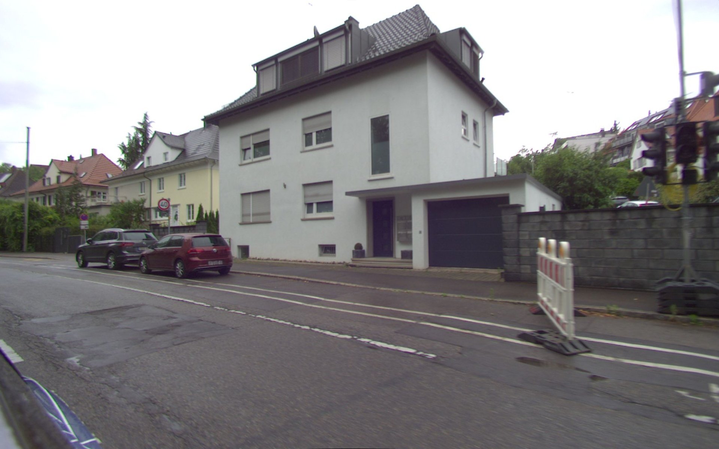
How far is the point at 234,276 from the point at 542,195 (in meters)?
10.4

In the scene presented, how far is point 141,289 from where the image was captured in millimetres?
9825

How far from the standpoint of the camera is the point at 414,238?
12421mm

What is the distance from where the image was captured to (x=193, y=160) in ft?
105

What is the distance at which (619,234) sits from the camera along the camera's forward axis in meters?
7.87

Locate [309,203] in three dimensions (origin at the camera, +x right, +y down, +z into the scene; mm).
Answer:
(-1996, -845, 16719)

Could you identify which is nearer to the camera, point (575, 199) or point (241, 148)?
point (575, 199)

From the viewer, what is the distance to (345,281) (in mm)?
10605

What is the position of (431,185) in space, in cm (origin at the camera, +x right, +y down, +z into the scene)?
(246, -117, 1183)

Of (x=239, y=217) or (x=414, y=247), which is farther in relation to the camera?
(x=239, y=217)

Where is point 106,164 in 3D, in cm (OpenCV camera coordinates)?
(-3329, -765, 5037)

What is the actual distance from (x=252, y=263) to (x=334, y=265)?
13.3 feet

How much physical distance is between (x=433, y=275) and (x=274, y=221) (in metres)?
9.30

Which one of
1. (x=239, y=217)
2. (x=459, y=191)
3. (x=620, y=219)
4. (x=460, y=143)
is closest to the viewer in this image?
(x=620, y=219)

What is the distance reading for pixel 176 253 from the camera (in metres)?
12.2

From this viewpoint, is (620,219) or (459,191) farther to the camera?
(459,191)

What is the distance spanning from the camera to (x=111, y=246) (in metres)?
15.3

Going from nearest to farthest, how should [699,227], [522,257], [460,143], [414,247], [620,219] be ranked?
[699,227] → [620,219] → [522,257] → [414,247] → [460,143]

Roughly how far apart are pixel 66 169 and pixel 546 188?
5964 cm

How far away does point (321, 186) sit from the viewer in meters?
16.1

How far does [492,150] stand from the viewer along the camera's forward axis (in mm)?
19255

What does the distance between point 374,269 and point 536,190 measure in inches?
221

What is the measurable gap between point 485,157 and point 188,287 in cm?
1418
